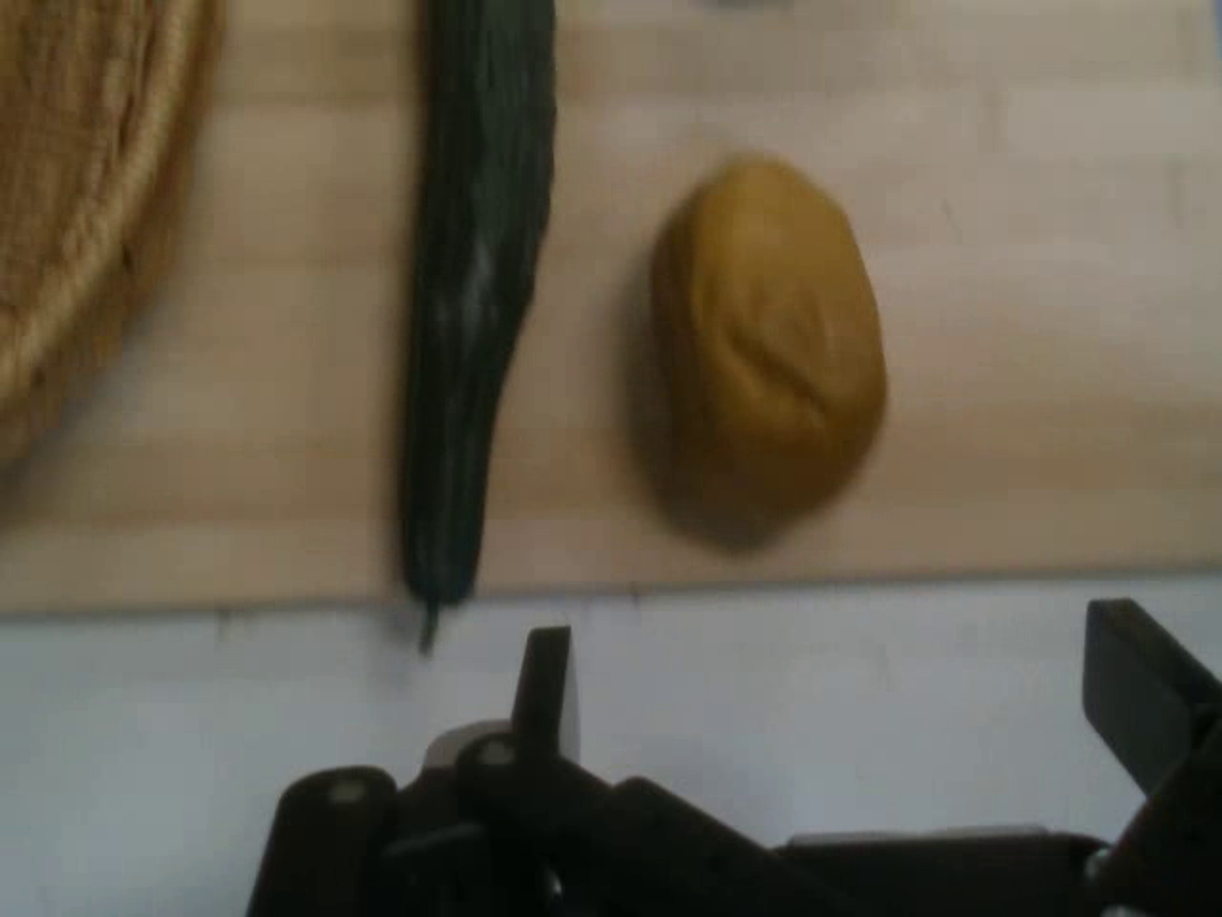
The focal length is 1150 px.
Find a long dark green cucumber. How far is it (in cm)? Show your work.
Position in the image: (472, 289)
Opposite edges: (407, 321), (519, 327)
Apparent size = √((519 - 407)² + (327 - 321)²) = 112 px
True size ≈ 3.1 cm
Distance = focal length × true size / apparent size = 1150 × 3.1 / 112 = 31.8 cm
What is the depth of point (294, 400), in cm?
32.7
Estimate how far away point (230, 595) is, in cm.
32.0
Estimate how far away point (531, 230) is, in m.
0.309
